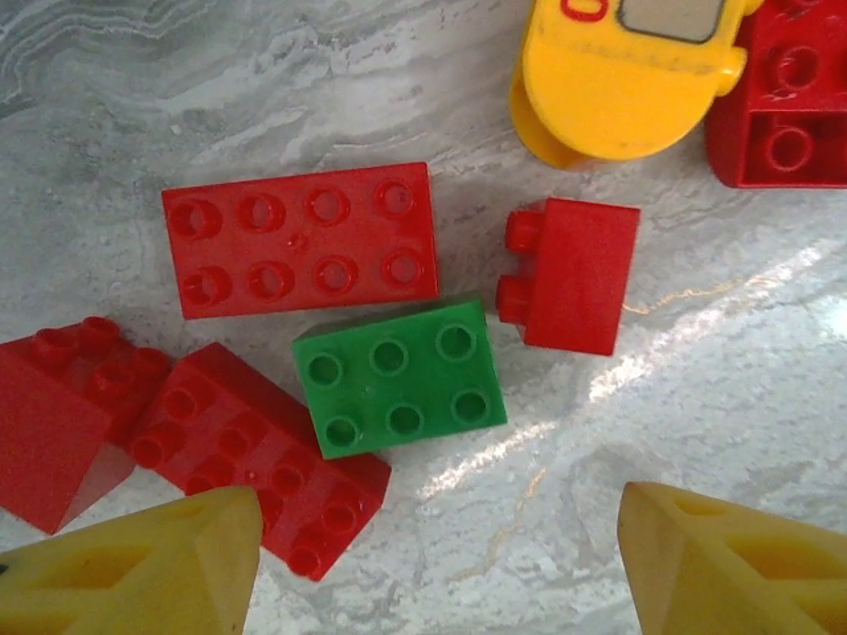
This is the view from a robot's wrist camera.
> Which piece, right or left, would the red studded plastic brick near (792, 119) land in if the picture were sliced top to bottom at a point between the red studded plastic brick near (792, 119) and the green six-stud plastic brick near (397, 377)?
right
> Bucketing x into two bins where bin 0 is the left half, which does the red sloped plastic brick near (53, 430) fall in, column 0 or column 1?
column 0
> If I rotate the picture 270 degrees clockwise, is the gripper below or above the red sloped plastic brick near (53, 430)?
above
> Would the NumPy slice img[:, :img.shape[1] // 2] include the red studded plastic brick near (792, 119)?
no
